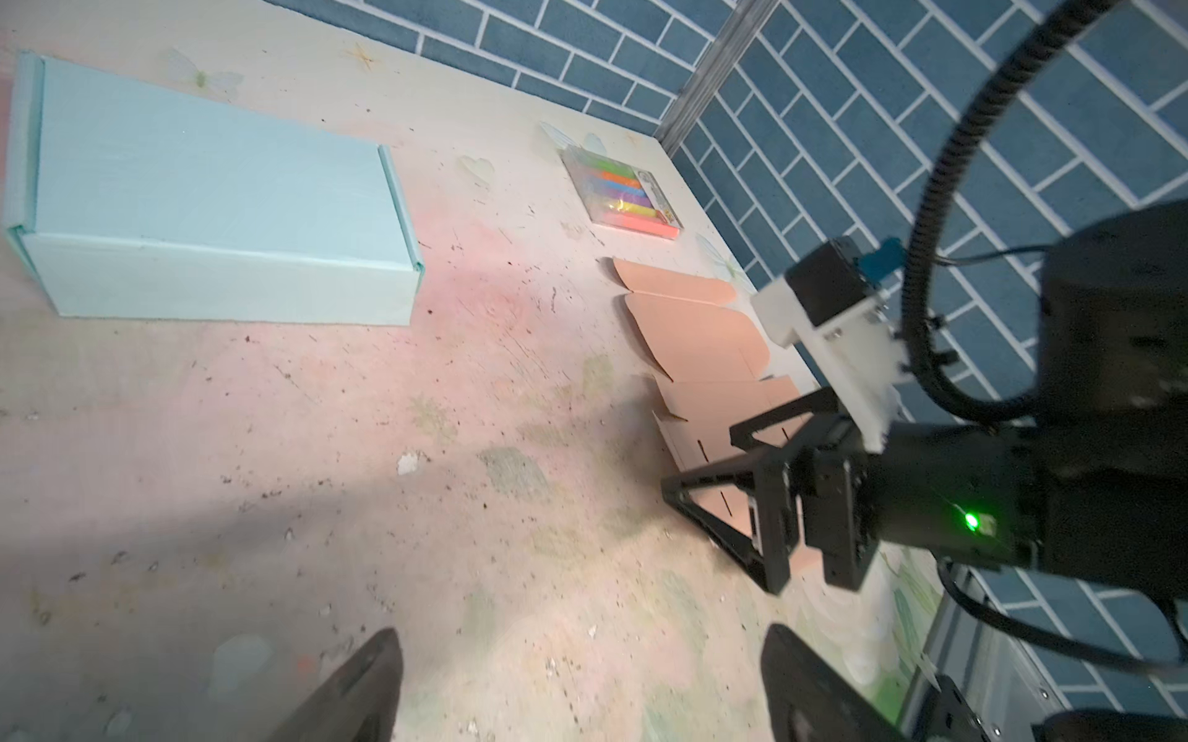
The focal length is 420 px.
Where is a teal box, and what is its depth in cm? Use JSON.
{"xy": [183, 207], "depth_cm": 19.0}
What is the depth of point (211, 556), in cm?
17.3
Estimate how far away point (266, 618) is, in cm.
17.3
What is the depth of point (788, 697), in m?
0.08
